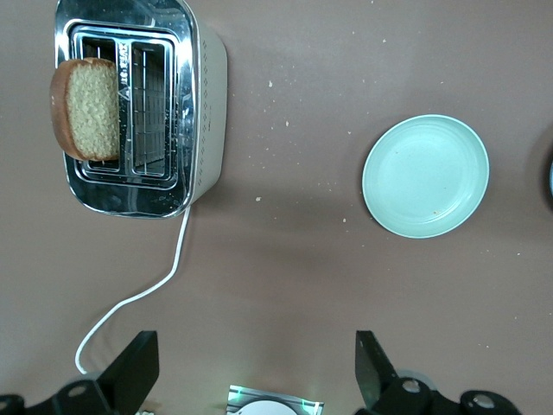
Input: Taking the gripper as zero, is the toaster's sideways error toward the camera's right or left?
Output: left
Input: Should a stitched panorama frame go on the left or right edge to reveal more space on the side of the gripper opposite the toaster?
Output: right
